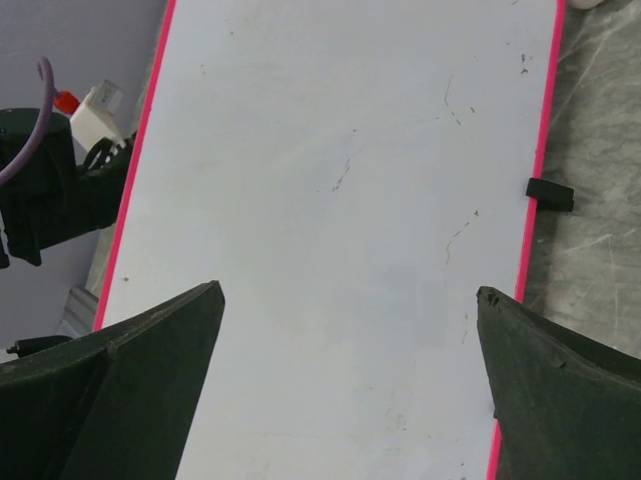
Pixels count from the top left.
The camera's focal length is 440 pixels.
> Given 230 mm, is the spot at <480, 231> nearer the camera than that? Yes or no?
No.
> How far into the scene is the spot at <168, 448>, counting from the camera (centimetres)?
11.6 cm.
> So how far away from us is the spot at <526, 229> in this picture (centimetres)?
28.8 cm.
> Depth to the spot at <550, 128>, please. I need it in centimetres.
31.7 cm.
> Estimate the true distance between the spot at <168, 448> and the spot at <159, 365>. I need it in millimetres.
24 mm.
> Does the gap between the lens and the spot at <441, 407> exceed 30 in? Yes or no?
No.
